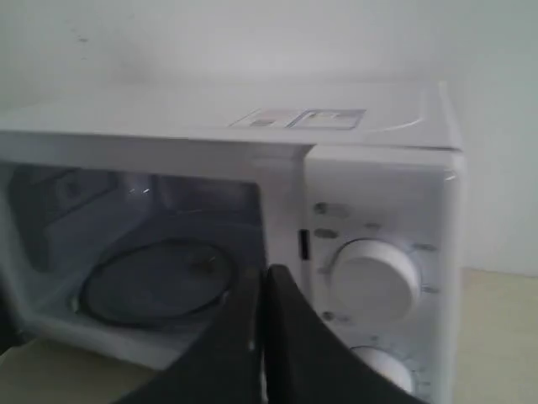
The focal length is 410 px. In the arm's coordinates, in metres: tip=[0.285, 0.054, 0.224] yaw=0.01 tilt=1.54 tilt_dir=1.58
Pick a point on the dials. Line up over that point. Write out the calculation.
Dials: at (374, 279)
Where the gripper would land: (265, 294)
Offset right in the picture ≈ 0.054 m
Offset up in the picture ≈ 0.086 m
Picture right, in the arm's axes = (cos(yaw), sin(yaw)) = (cos(0.01), sin(0.01)) = (1.000, 0.010)
Picture up, in the arm's axes = (-sin(yaw), cos(yaw)) = (-0.010, 1.000)
Move = offset right × picture right + offset up × picture up = 0.054 × (1.000, 0.010) + 0.086 × (-0.010, 1.000) = (0.053, 0.087) m
Target = tip + move = (0.285, 0.054) + (0.053, 0.087) = (0.338, 0.141) m
Distance to move = √(0.053² + 0.087²) = 0.102 m
Lined up before moving (within 0.02 m)? 0.102 ≥ 0.02, so no
